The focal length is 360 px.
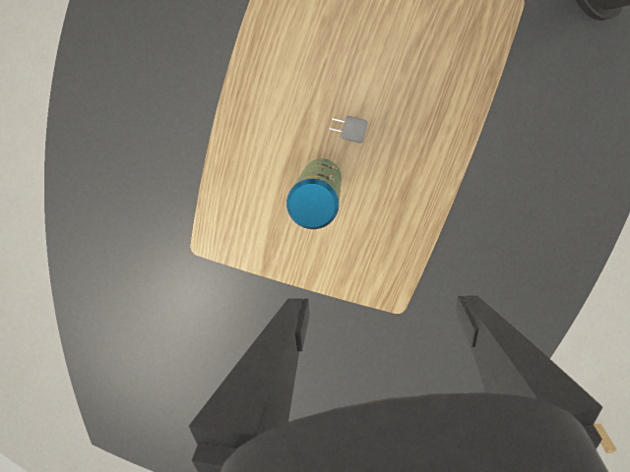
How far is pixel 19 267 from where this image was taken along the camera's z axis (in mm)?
1474

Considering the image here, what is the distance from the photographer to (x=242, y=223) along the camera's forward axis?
511mm

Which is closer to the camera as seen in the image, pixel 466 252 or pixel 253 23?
pixel 253 23

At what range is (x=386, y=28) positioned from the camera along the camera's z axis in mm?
395

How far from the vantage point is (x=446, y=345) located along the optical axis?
56.4cm

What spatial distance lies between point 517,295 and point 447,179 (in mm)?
241

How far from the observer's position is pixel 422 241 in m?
0.496

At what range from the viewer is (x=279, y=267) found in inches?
20.94

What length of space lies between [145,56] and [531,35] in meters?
0.545

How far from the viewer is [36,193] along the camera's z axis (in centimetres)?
130.1

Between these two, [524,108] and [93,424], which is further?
[93,424]

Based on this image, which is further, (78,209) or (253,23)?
(78,209)

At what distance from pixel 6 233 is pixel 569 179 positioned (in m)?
2.249

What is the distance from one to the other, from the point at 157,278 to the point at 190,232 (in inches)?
4.49

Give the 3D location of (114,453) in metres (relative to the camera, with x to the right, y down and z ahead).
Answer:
(-0.624, 0.648, 0.826)

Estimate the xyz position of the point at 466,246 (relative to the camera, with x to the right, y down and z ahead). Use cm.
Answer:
(22.3, 1.5, 49.5)

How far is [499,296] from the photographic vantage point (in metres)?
0.521
